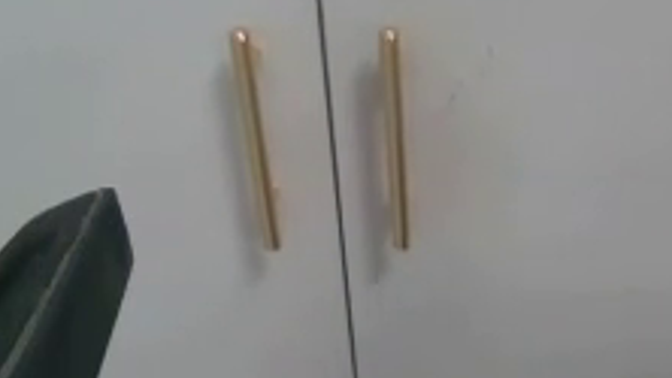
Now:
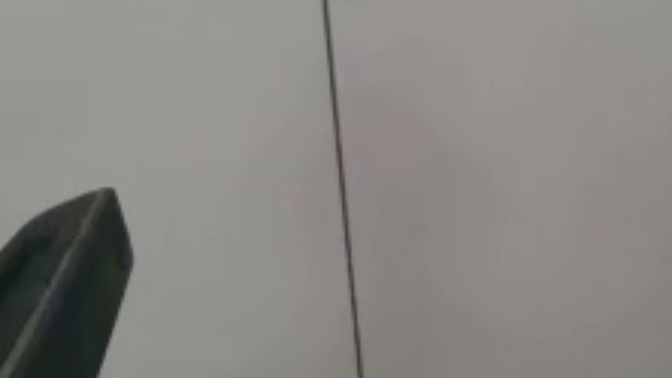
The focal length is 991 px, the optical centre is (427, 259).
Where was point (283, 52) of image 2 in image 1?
[310, 331]
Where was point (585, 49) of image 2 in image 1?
[573, 329]
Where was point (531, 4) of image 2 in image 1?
[525, 298]
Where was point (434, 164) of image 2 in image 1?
out of view
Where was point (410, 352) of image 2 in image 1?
out of view
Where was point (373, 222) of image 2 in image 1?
out of view
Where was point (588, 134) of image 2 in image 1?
out of view
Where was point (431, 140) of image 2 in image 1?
out of view
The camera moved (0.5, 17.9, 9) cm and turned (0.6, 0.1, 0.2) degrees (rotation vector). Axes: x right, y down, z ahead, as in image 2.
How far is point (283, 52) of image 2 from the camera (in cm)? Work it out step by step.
Match in image 1: (310, 331)
Lens distortion: small
With the camera's turn undone = (310, 331) rotated by (-0.6, -0.1, -0.2) degrees = (308, 342)
Parallax in y = 342 - 52 = 290 px
Pixels from centre = 342 - 259 = 83 px
Depth = (focal length * move down - pixels from centre * move ahead) / parallax = (991 * 17.9 - 83 * 9) / 290 = (17738.9 - 747) / 290 = 16991.9 / 290 = 58.6 cm
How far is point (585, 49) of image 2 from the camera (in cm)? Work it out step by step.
Match in image 1: (573, 329)
Lens distortion: small
With the camera's turn undone = (573, 329) rotated by (-0.6, -0.1, -0.2) degrees = (572, 339)
Parallax in y = 339 - 49 = 290 px
Pixels from centre = 339 - 259 = 80 px
Depth = (focal length * move down - pixels from centre * move ahead) / parallax = (991 * 17.9 - 80 * 9) / 290 = (17738.9 - 720) / 290 = 17018.9 / 290 = 58.7 cm
